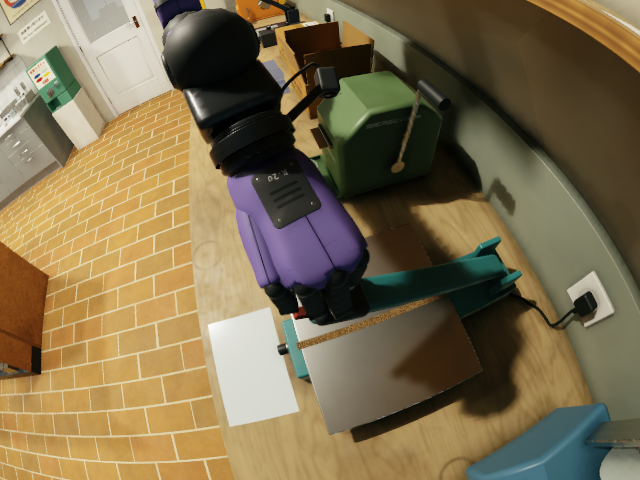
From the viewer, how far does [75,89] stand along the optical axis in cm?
213.1

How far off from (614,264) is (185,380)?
5.393 feet

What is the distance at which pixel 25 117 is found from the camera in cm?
176.1

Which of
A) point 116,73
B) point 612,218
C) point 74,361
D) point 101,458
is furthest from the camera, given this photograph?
point 116,73

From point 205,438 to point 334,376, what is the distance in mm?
1164

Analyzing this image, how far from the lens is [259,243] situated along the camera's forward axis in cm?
18.7

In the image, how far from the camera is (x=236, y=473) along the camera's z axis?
0.373 m

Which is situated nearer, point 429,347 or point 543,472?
point 543,472

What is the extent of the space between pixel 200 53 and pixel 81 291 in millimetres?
2215

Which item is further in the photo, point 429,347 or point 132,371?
point 132,371

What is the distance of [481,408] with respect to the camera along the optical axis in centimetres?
39.1

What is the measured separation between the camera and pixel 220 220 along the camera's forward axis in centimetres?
65.0

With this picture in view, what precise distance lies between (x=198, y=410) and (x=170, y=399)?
0.573 ft

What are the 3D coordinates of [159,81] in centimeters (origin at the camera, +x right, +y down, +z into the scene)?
(-189.9, -187.5, 272.5)

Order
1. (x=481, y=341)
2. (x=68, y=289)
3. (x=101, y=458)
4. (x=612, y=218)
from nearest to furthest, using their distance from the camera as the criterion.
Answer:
(x=612, y=218)
(x=481, y=341)
(x=101, y=458)
(x=68, y=289)

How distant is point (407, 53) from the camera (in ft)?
2.259

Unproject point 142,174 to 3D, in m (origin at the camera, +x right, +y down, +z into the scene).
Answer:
(-1.498, -0.553, 2.100)

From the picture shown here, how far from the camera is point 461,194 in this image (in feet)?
2.046

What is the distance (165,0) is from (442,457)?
903mm

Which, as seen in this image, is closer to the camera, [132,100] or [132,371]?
[132,371]

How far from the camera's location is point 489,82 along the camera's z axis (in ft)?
1.589

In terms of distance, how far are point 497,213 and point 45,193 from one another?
400.9cm

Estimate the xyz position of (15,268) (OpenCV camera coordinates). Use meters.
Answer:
(-2.267, 0.212, 1.304)
